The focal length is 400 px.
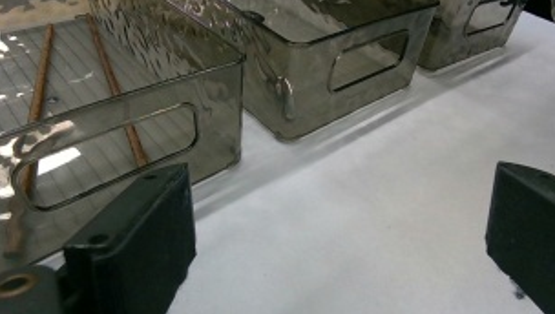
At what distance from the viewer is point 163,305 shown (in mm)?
83

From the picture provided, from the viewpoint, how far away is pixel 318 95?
0.266 m

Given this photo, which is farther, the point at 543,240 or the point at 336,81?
the point at 336,81

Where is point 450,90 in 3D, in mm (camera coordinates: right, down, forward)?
(158, -61, 350)

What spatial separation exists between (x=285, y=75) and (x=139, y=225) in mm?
184

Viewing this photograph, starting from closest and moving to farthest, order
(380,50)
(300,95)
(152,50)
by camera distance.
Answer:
1. (300,95)
2. (152,50)
3. (380,50)

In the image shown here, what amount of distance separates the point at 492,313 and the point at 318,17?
33.2 cm

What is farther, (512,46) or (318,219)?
(512,46)

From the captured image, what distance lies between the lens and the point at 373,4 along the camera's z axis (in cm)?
35.5

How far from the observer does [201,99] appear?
0.209 m

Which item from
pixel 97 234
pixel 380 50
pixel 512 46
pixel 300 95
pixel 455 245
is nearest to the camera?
pixel 97 234

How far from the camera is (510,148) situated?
11.51 inches

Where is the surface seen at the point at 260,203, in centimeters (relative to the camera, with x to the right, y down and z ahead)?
(-1.0, 2.8, 23.9)

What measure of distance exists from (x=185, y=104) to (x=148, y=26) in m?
0.125

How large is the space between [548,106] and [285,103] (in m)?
0.256

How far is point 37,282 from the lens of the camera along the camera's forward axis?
6.4 cm

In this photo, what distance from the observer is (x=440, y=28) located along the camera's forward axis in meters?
0.336

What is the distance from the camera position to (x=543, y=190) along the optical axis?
75 mm

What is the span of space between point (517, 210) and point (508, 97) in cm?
31.9

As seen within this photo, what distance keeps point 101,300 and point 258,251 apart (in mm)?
151

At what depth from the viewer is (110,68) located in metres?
0.331

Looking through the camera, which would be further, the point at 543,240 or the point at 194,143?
the point at 194,143

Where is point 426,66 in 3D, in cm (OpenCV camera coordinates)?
(14.1, -8.6, 36.5)
